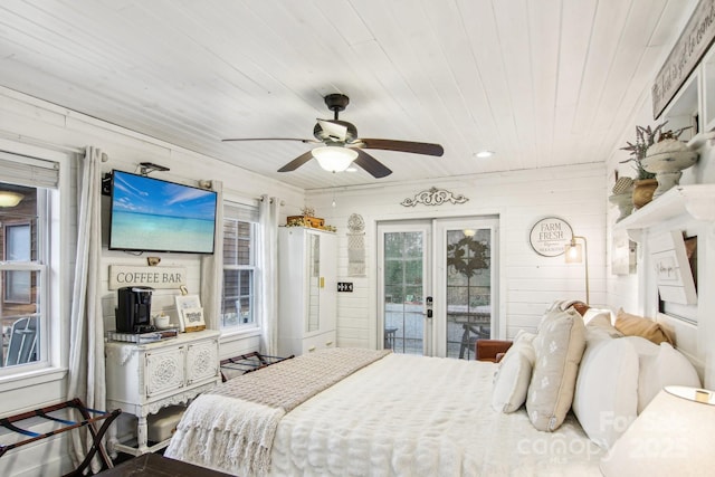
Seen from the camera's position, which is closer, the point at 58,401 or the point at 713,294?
the point at 713,294

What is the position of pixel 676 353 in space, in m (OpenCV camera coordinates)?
(1.12, 0.41, 1.49)

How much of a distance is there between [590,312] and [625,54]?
175cm

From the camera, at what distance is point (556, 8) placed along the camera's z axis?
69.1 inches

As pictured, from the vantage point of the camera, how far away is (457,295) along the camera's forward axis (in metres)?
5.00

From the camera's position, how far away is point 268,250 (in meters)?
4.74

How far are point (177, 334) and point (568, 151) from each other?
12.4 feet

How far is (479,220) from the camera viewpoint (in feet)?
16.2

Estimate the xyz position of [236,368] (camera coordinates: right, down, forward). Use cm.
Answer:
(-122, 130, 424)

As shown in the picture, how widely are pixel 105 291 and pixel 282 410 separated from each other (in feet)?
6.27

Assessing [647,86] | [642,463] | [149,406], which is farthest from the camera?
[149,406]

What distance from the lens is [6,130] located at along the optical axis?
260cm

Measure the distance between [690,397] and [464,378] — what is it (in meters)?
1.60

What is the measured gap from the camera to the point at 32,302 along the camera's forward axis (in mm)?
2852

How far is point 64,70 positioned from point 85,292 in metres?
1.45

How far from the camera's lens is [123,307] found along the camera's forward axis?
3.10 meters

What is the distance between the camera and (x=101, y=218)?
3.14 m

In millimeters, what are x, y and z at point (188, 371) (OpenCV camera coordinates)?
(-1303, 1023, 3254)

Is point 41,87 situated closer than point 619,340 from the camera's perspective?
No

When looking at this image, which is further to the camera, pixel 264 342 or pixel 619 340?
pixel 264 342

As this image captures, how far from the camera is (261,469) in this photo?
1.98 meters

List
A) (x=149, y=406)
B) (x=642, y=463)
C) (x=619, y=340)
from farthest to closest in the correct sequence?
(x=149, y=406) > (x=619, y=340) > (x=642, y=463)

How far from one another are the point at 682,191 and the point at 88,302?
3.35 m
